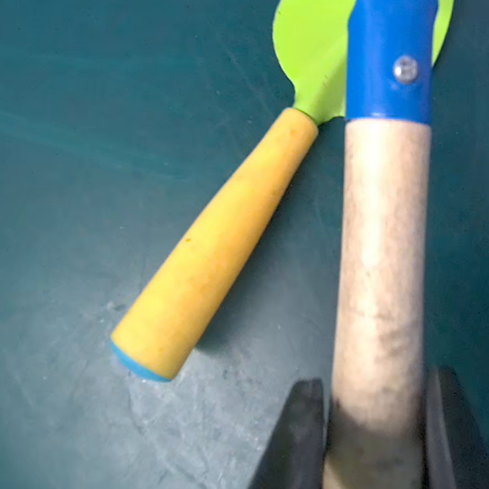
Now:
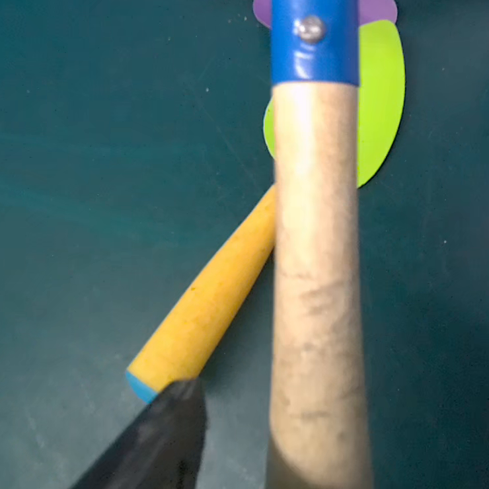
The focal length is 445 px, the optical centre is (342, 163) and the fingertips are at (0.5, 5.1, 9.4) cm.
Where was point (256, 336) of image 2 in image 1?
[266, 289]
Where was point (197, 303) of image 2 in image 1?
[192, 259]
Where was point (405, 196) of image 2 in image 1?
[450, 124]
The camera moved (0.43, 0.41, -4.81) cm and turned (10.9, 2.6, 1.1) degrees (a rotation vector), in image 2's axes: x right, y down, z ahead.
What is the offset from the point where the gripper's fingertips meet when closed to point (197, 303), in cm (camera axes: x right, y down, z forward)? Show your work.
In image 1: (192, 259)
Lens distortion: small
Corrected for the turn = (192, 259) rotated by (-10.9, -2.6, -1.1) degrees = (162, 359)
Shift in y = 359 - 303 = 56 px
Pixels from centre = 359 - 163 = 196 px
Depth = (focal length * move down - pixels from centre * move ahead) / shift = (445 * 0.41 - 196 * (-4.81)) / 56 = (182.45 - (-942.76)) / 56 = 1125.21 / 56 = 20.1 cm
Right of the camera ~ -6.5 cm
Down from the camera ~ 5.9 cm
Offset = (right, down, depth) - fingertips = (-6.5, 5.9, 20.1) - (0.5, 5.1, 9.4) = (-7.0, 0.8, 10.7) cm
Between the fingers? no
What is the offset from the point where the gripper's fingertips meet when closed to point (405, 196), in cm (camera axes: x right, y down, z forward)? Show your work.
In image 1: (450, 124)
Lens distortion: small
Corrected for the turn = (450, 124) rotated by (-10.9, -2.6, -1.1) degrees = (429, 207)
Shift in x = 429 - 405 = 24 px
Pixels from centre = 429 - 342 = 87 px
Depth = (focal length * move right - pixels from centre * move ahead) / shift = (445 * 0.43 - 87 * (-4.81)) / 24 = (191.35 - (-418.47)) / 24 = 609.82 / 24 = 25.4 cm
Right of the camera = (x - centre x) * depth / focal length = (405 - 342) * 25.4 / 445 = 3.6 cm
Down from the camera = (y - centre y) * depth / focal length = (196 - 163) * 25.4 / 445 = 1.9 cm
Offset = (right, down, depth) - fingertips = (3.6, 1.9, 25.4) - (0.5, 5.1, 9.4) = (3.1, -3.2, 16.0) cm
Between the fingers? no
